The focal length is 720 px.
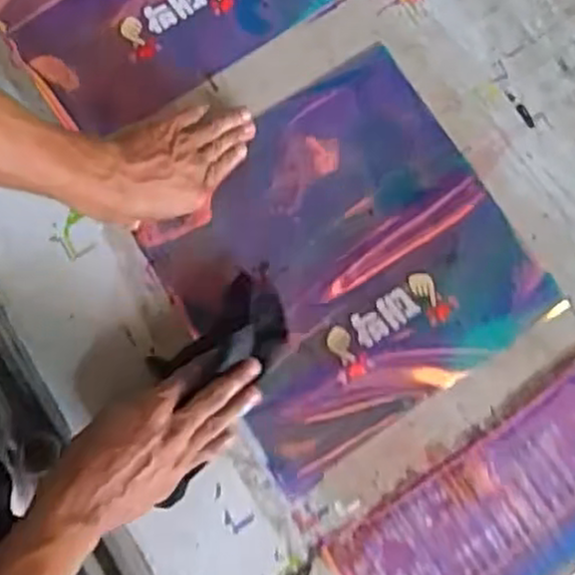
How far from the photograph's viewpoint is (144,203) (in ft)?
1.832

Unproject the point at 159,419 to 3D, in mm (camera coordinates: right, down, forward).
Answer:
(-100, 97, 588)

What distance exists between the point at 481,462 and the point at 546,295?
0.158 metres

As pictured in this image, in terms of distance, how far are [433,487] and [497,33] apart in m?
0.426

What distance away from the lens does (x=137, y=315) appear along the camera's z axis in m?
0.657

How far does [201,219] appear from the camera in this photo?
0.716 m

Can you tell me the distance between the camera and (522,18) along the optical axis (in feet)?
2.274

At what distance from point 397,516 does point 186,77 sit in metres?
0.436

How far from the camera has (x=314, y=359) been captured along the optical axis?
670 mm

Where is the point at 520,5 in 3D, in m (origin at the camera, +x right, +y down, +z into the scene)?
(0.234, -0.282, 0.695)

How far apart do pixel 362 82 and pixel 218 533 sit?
42.0 centimetres

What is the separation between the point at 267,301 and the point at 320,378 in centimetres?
8.1

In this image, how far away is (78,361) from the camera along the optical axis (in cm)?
65.8

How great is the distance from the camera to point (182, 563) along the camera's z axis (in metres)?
0.659

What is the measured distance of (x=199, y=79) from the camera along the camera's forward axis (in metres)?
0.668

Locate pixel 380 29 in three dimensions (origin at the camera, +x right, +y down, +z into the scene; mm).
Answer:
(91, -252, 677)

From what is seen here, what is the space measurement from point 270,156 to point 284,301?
13.9 centimetres

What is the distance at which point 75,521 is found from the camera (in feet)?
1.748
